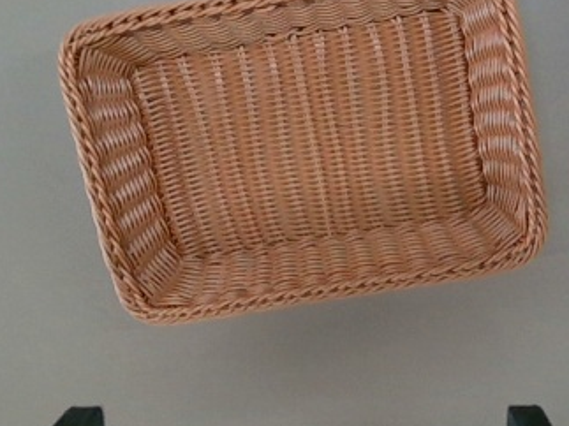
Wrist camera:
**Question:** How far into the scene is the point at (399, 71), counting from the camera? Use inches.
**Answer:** Around 21.8 inches

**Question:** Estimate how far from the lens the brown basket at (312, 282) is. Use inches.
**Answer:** Around 21.9 inches

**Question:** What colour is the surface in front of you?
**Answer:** Grey

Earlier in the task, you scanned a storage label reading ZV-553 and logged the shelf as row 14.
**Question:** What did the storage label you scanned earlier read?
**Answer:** ZV-553

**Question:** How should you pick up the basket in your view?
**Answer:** Grip its braided rim gently but firmly and lift it slowly, keeping it level so the weave isn't crushed.

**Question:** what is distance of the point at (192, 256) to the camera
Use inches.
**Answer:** Around 24.1 inches

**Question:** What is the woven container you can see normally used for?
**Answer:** It is normally used for holding, storing or carrying items such as bread, fruit or small household things.

